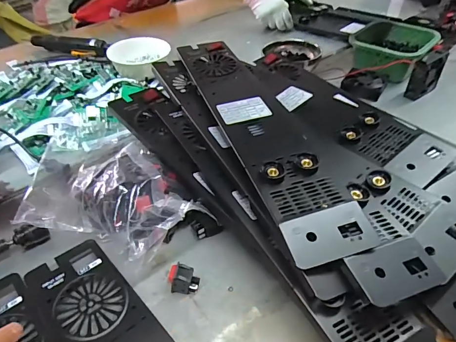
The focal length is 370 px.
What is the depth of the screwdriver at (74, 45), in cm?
98.1
